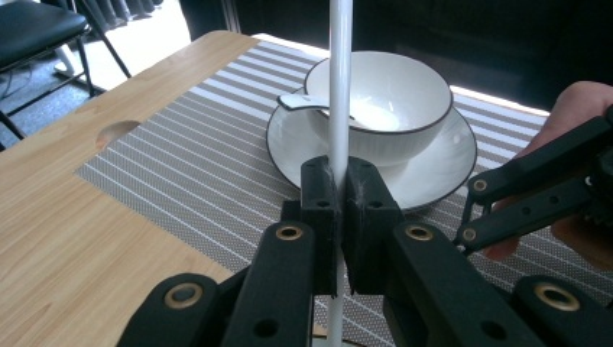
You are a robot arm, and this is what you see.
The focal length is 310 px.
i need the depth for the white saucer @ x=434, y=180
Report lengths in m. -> 0.260 metres
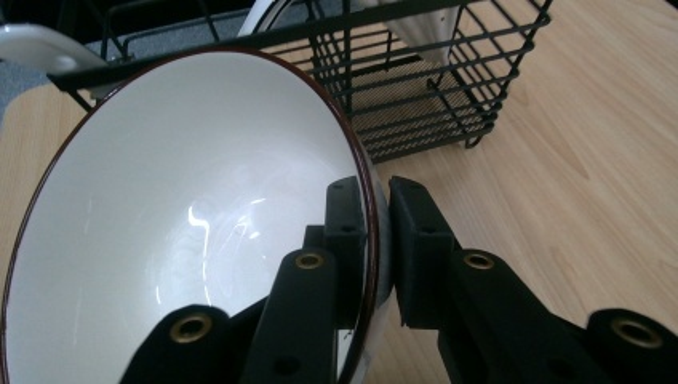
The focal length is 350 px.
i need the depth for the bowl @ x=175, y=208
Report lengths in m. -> 0.172 metres
